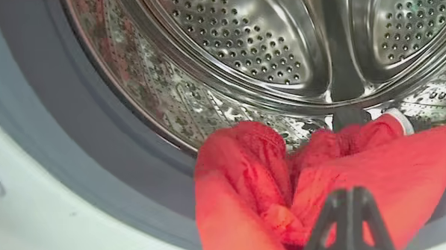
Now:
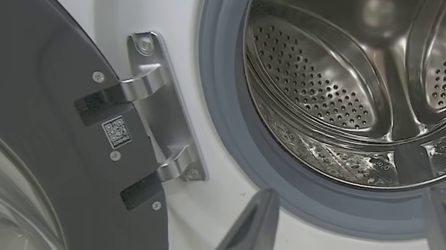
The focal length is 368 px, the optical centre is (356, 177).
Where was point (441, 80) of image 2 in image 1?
[393, 27]
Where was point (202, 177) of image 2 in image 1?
out of view
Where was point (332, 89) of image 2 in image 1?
[253, 31]
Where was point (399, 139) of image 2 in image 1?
[339, 100]
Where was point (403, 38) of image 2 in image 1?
out of view
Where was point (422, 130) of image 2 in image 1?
[367, 90]
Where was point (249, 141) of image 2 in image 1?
[56, 132]
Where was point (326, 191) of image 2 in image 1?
hidden
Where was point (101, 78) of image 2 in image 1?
out of view
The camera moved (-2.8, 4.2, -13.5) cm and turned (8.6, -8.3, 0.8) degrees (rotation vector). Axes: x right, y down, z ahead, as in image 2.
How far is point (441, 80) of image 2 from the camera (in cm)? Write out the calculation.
In image 1: (393, 27)
Lens distortion: small
Corrected for the turn = (393, 27) rotated by (-8.6, 8.3, -0.8) degrees = (443, 85)
Parallax in y = 85 - 80 = 5 px, too small to triangulate
Depth ≈ 71.0 cm
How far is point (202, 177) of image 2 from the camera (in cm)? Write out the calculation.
In image 1: out of view, so can't triangulate
Depth ≈ 36.4 cm
